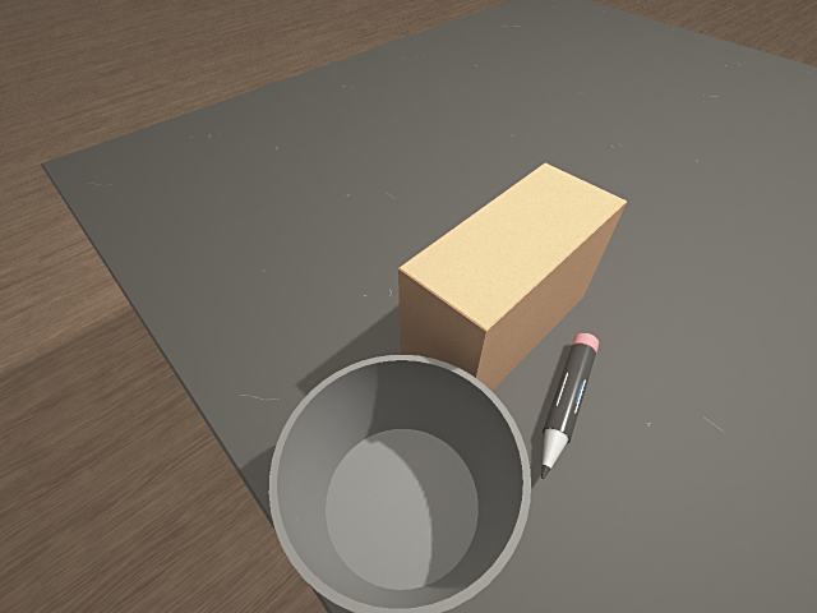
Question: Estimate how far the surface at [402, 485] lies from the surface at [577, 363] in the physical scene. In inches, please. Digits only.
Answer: 5.6

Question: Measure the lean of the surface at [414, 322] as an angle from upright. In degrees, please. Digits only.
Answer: 0

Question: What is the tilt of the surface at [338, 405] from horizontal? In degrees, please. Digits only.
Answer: 78

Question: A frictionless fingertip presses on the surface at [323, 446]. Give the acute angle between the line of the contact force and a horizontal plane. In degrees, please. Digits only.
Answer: 15

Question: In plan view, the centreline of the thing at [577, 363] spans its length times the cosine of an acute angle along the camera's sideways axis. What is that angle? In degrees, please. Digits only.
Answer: 63

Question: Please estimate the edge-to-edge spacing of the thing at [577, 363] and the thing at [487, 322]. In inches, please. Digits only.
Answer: 0.7

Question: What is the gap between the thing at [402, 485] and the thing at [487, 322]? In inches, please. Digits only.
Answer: 0.4

